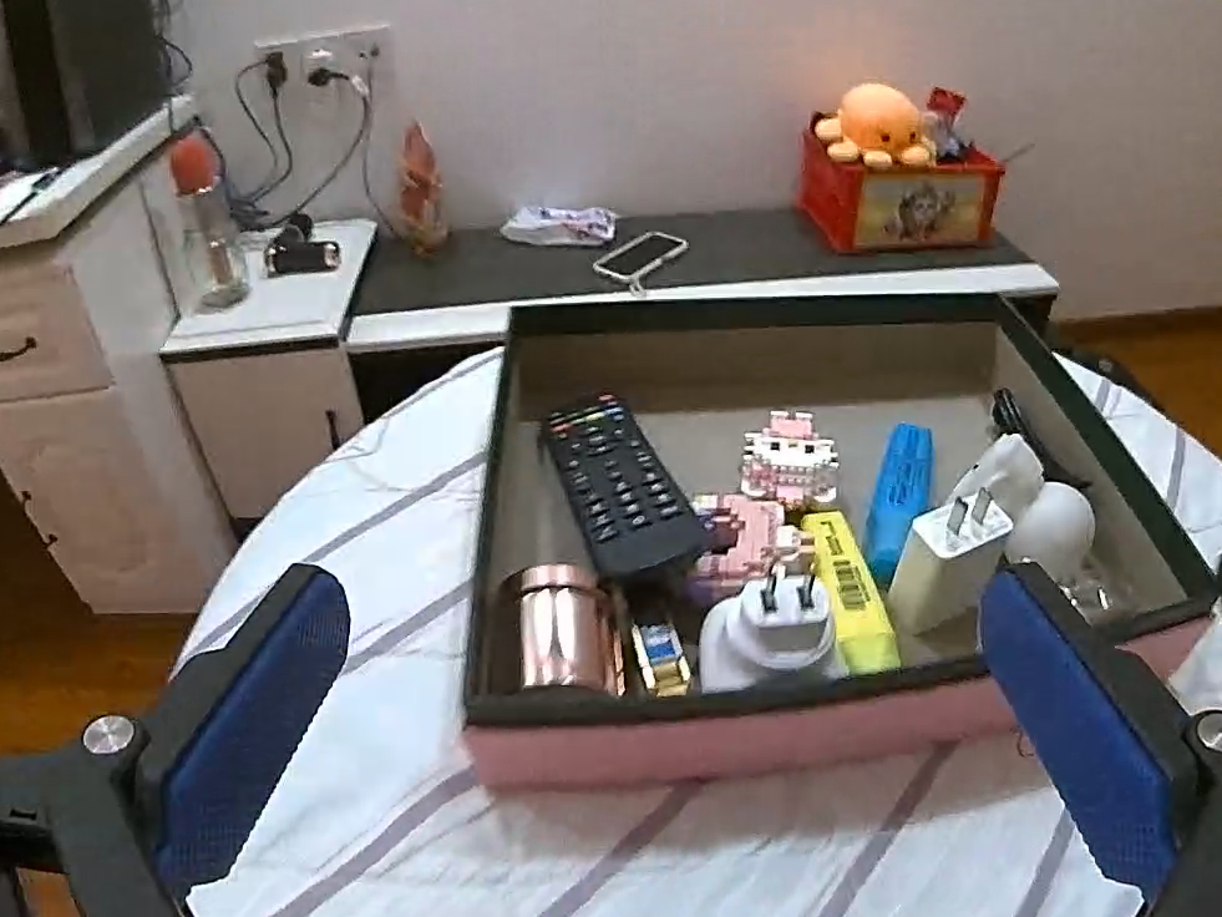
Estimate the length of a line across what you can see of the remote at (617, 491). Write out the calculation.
Physical span ≈ 4.3 cm
Edge pixels: (571, 510), (668, 471)
Apparent span = √((668 − 571)² + (510 − 471)²) = 105 px
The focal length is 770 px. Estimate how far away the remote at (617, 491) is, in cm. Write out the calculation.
Depth = focal length × physical span / apparent span = 770 × 4.3 / 105 = 31.5 cm
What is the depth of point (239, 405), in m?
1.04
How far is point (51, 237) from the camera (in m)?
0.70
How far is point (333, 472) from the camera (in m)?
0.37
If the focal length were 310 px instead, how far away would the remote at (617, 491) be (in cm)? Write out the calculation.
Depth = focal length × physical span / apparent span = 310 × 4.3 / 105 = 12.7 cm
